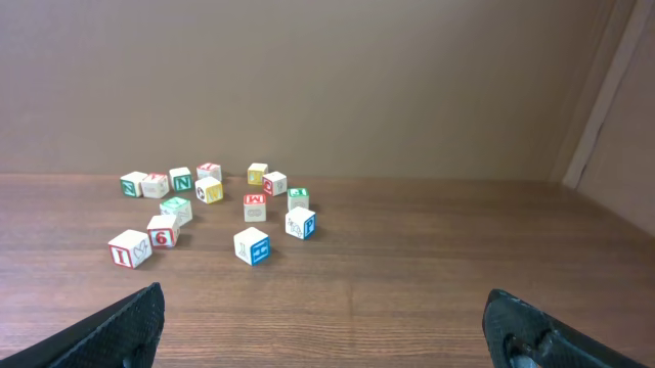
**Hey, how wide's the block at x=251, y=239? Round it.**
4 cm

